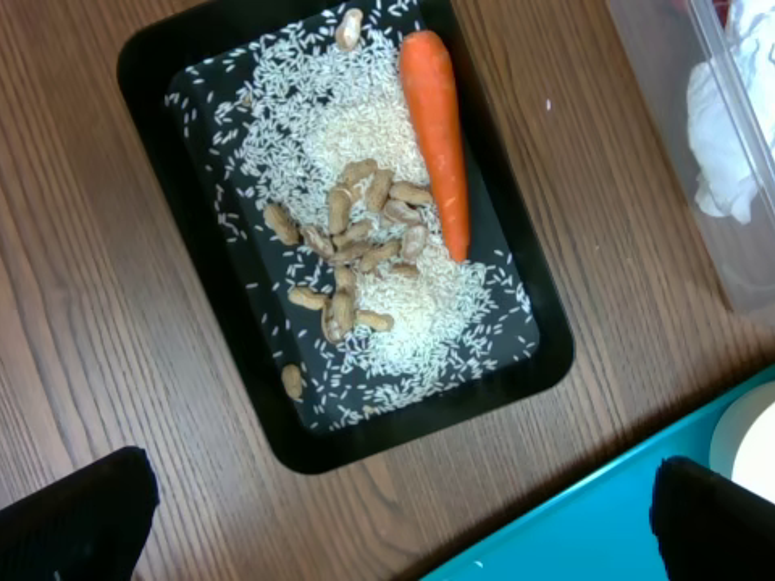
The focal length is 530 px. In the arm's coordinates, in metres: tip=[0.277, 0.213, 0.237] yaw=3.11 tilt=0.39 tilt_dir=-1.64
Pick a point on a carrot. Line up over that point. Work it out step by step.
Carrot: pixel (427, 71)
Where the gripper would land: (396, 319)
Error right in the picture: about 0.014 m
Error up in the picture: about 0.144 m
Picture right, in the arm's axes = (cos(yaw), sin(yaw)) = (cos(3.11), sin(3.11)) = (-1.000, 0.032)
Picture up, in the arm's axes = (-sin(yaw), cos(yaw)) = (-0.032, -1.000)
Move = error right * picture right + error up * picture up = 0.014 * (-1.000, 0.032) + 0.144 * (-0.032, -1.000) = (-0.019, -0.144) m
New position = tip + move = (0.277, 0.213) + (-0.019, -0.144) = (0.258, 0.069) m
Distance to move = sqrt((-0.019)^2 + (-0.144)^2) = 0.145 m
Lined up before moving (within 0.02 m)? 0.145 >= 0.02, so no
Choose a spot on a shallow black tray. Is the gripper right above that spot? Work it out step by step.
Shallow black tray: pixel (218, 25)
Where the gripper would land: (396, 319)
Error right in the picture: about -0.110 m
Error up in the picture: about 0.178 m
Picture right, in the arm's axes = (cos(yaw), sin(yaw)) = (cos(3.11), sin(3.11)) = (-1.000, 0.032)
Picture up, in the arm's axes = (-sin(yaw), cos(yaw)) = (-0.032, -1.000)
Move = error right * picture right + error up * picture up = -0.110 * (-1.000, 0.032) + 0.178 * (-0.032, -1.000) = (0.104, -0.182) m
New position = tip + move = (0.277, 0.213) + (0.104, -0.182) = (0.381, 0.031) m
Distance to move = sqrt(0.104^2 + (-0.182)^2) = 0.210 m
Lined up (within 0.02 m)? 0.210 >= 0.02, so no
